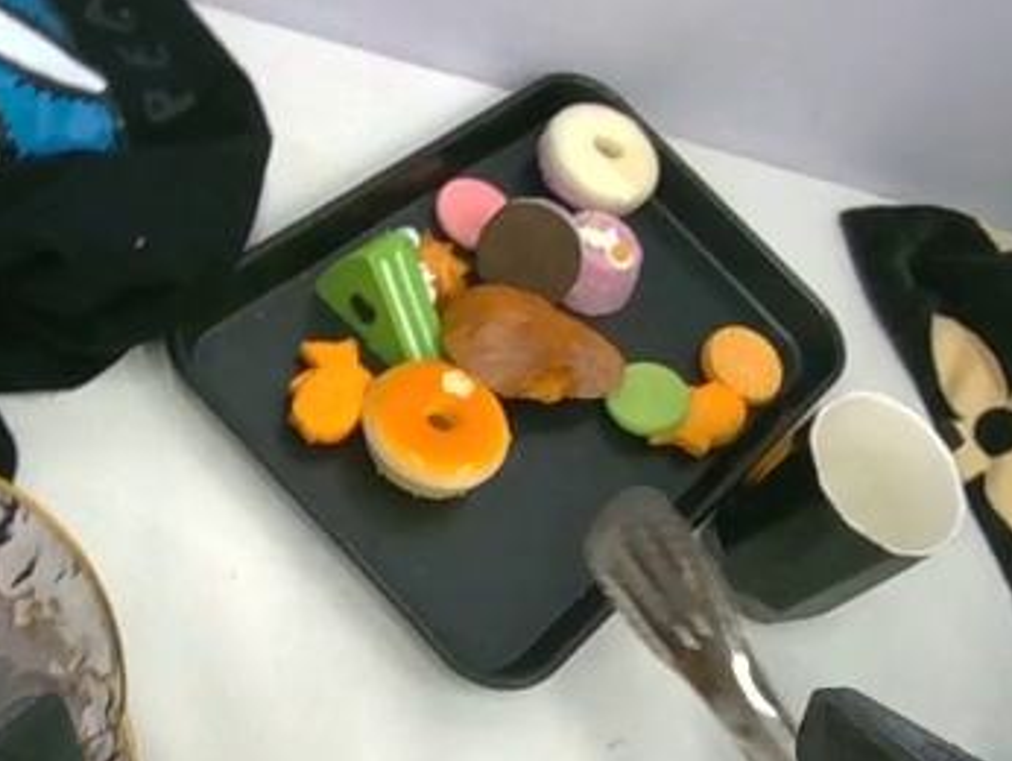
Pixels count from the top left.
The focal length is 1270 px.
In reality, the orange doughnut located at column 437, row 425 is 0.066 m wide.
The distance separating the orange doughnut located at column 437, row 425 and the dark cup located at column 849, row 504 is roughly 0.189 m.
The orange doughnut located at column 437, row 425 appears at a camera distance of 0.594 m.
